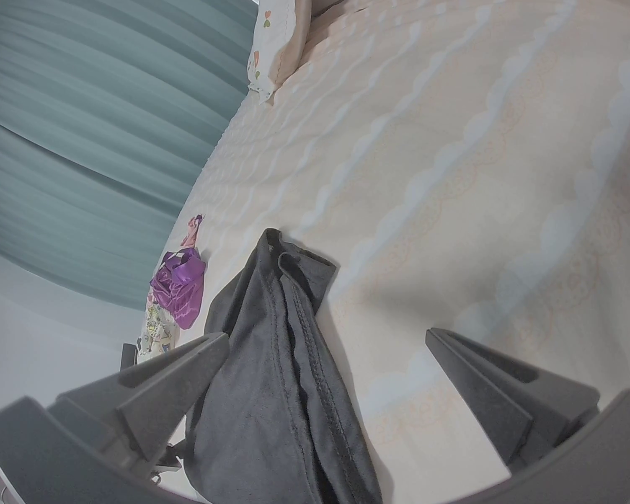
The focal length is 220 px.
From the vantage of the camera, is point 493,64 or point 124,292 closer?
point 493,64

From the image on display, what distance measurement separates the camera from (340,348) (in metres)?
0.137

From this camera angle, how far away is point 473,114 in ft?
0.336

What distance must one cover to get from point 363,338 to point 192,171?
173.4 cm

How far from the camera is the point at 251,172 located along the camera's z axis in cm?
37.1

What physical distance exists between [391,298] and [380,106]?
0.170 m

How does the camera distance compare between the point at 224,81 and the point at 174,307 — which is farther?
the point at 224,81

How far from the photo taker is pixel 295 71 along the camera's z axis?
41.3 cm

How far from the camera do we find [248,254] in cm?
27.8

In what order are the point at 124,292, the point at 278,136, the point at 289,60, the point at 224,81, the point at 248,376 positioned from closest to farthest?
the point at 248,376 → the point at 278,136 → the point at 289,60 → the point at 224,81 → the point at 124,292

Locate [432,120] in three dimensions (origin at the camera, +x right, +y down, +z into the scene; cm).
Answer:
(8.5, -9.2, 12.6)

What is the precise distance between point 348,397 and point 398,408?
3.2cm

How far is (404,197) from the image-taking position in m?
0.131

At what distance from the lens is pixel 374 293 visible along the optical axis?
130 millimetres

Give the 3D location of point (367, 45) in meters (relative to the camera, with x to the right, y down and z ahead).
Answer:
(0.074, -0.290, 0.220)

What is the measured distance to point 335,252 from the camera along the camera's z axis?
0.165 metres

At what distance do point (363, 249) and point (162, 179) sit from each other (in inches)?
70.73

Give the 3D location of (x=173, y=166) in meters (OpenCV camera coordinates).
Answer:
(-1.047, -0.600, 1.350)

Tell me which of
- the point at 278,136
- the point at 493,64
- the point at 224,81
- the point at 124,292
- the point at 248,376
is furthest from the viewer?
the point at 124,292

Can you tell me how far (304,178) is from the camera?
229mm

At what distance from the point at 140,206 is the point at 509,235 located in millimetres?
2063

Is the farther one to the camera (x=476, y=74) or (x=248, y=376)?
(x=248, y=376)

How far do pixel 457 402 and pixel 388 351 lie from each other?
0.045 m
